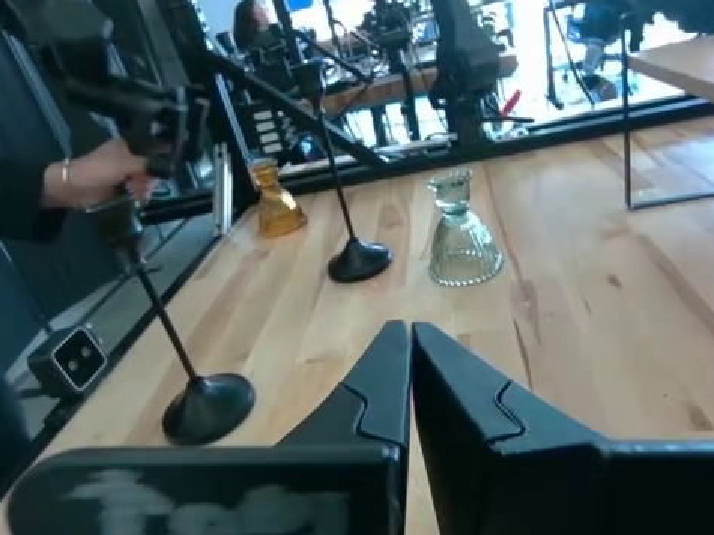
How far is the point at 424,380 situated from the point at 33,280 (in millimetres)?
3022

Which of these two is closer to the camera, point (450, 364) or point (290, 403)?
point (450, 364)

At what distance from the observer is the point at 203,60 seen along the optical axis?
0.703 m

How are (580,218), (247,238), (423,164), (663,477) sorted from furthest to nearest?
(423,164), (247,238), (580,218), (663,477)

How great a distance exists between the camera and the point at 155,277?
24.91 inches

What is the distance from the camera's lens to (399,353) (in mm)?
86

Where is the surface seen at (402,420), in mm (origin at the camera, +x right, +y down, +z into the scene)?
(6, 20, 63)

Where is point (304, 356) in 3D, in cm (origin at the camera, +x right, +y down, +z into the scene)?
(-4.2, 7.3, 39.9)

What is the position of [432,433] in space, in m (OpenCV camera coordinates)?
(0.013, 0.030, 0.086)

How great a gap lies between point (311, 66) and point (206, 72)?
13.51 inches

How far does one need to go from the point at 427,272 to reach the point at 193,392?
0.234 m

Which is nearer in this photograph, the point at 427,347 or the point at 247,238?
the point at 427,347

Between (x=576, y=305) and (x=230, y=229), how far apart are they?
50.8 centimetres

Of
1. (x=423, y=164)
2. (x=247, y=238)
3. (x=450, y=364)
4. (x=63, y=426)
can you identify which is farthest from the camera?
(x=423, y=164)

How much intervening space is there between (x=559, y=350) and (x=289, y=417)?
19.3 cm

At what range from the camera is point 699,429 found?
0.822 ft

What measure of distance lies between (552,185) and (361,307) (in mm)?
299

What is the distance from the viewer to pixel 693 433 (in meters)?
0.249

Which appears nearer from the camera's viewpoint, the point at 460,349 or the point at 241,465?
the point at 241,465

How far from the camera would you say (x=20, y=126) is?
2472 millimetres

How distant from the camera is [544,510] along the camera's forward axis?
0.046 metres

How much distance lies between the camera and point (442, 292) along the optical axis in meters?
0.432

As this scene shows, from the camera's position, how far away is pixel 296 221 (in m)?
0.660
